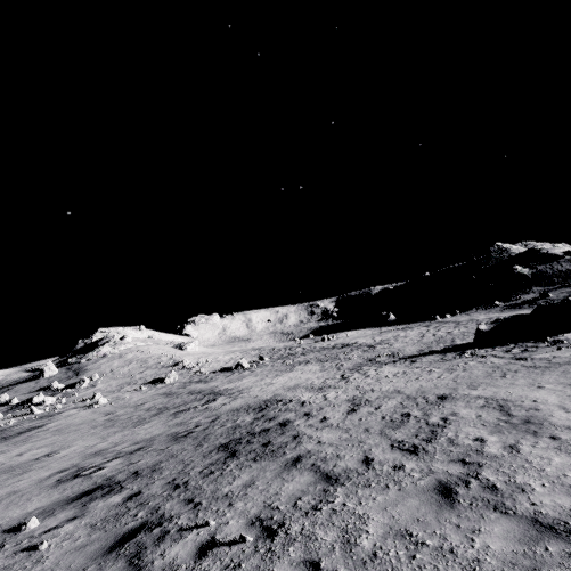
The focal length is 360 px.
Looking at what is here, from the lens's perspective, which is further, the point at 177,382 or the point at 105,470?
the point at 177,382

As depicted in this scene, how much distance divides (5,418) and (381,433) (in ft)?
160

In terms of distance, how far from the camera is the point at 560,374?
46.4ft

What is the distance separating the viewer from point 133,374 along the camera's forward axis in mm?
65190

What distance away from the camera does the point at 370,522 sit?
603 cm

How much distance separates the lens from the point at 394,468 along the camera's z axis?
8038 mm

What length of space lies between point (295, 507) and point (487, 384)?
10785mm

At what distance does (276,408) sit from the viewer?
18098mm

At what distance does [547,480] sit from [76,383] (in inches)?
2979

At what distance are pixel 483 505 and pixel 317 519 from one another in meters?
2.62

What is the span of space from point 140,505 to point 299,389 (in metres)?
15.6

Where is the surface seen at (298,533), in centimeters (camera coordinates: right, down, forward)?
(18, 396, 609)

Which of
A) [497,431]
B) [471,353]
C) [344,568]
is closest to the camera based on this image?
[344,568]

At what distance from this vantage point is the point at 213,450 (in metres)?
12.3

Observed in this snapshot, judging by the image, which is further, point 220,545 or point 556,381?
point 556,381

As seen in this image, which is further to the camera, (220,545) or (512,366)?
(512,366)

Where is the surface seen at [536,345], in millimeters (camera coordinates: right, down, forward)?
(15028, 3620, 22889)

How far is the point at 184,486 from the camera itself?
369 inches

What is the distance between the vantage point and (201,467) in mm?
10650

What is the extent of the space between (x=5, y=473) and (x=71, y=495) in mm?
6902

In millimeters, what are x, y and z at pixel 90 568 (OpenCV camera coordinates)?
(-3228, 4650, 6183)

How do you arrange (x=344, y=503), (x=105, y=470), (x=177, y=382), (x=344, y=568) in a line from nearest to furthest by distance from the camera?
(x=344, y=568) → (x=344, y=503) → (x=105, y=470) → (x=177, y=382)

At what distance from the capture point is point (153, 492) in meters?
9.27
